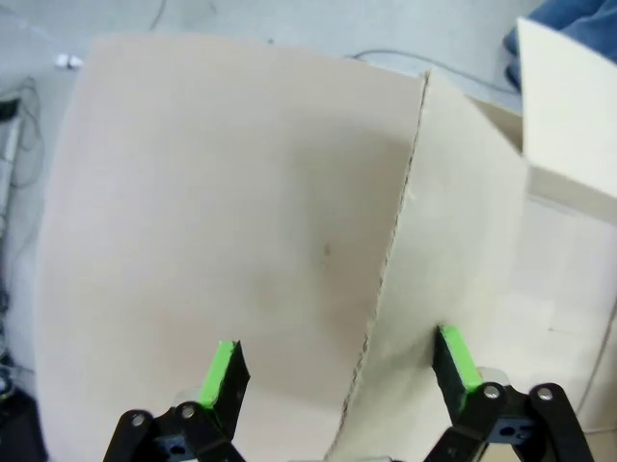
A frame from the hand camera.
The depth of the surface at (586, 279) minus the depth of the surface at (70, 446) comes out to -6 cm.
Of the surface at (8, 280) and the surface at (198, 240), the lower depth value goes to the surface at (198, 240).
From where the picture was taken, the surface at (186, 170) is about 30 cm away.
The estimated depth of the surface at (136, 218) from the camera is 31 cm.
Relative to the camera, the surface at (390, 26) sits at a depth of 112 cm.
